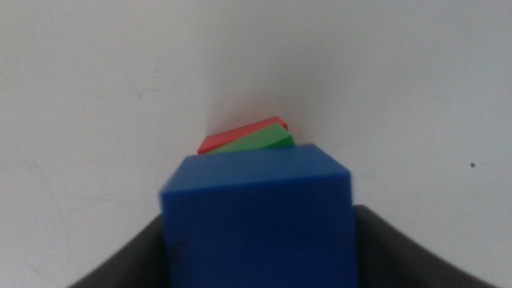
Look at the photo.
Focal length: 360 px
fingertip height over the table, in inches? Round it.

5 inches

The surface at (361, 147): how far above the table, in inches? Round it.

0 inches

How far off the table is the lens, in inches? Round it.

10 inches

